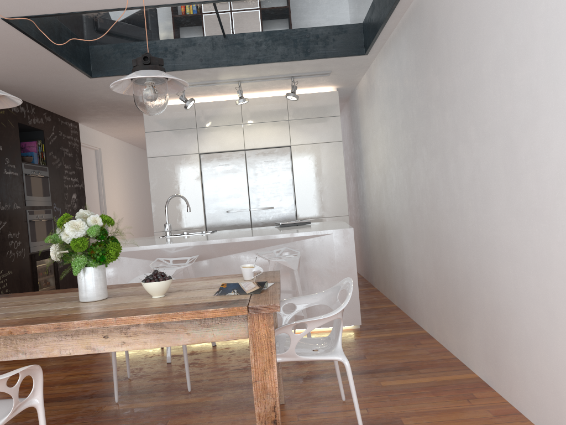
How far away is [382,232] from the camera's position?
17.5ft

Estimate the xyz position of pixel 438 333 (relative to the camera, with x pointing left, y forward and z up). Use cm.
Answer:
(-115, 365, -90)

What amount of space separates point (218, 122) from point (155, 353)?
303cm

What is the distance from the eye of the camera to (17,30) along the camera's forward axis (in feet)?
11.4

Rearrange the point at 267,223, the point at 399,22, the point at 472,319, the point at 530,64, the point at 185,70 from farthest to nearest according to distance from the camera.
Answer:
the point at 267,223, the point at 185,70, the point at 399,22, the point at 472,319, the point at 530,64

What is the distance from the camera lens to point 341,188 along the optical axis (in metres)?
6.01

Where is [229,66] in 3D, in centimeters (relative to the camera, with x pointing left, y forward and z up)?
(52, 479, 142)

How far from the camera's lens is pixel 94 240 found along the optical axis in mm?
2335

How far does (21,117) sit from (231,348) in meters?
3.53

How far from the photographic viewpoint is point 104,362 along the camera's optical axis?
12.6 ft

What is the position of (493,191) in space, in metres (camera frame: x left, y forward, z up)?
(-1.07, 2.50, 0.11)

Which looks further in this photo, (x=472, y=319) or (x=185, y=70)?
(x=185, y=70)

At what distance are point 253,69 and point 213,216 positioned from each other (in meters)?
1.91

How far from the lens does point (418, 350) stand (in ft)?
11.4

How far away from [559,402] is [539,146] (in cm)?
107

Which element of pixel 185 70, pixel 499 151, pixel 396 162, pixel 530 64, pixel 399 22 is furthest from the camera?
pixel 185 70

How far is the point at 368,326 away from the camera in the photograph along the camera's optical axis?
13.9ft

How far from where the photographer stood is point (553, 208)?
1.97 meters

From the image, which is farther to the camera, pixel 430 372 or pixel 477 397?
pixel 430 372

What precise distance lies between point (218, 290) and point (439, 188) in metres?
1.81

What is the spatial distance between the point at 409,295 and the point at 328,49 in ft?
8.07

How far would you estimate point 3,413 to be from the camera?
1.92 meters
